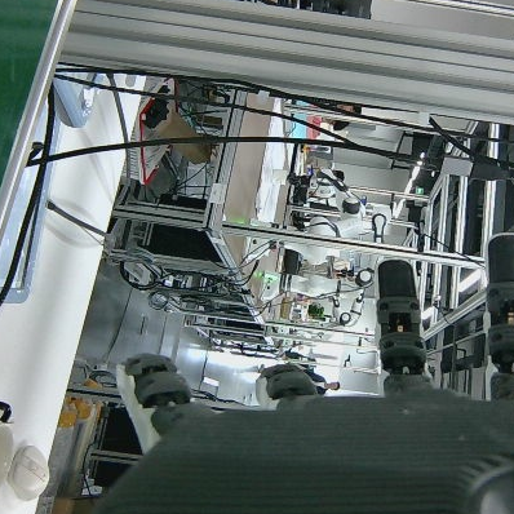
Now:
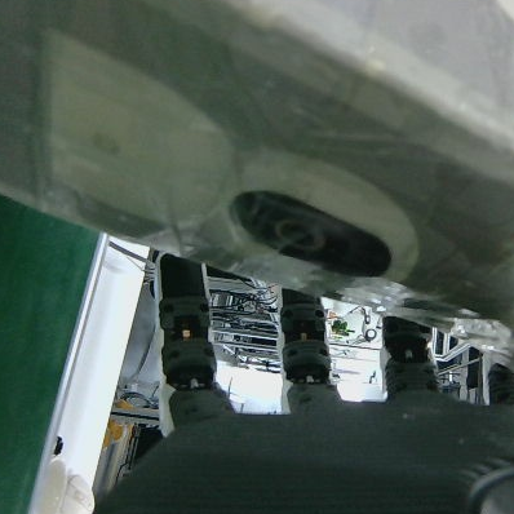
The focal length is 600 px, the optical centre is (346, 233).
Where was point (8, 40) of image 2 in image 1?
out of view
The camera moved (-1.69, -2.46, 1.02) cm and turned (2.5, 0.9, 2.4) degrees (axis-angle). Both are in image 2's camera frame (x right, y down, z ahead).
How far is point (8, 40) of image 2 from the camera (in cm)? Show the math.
In image 1: out of view, so can't triangulate
Depth ≈ 11.9 cm
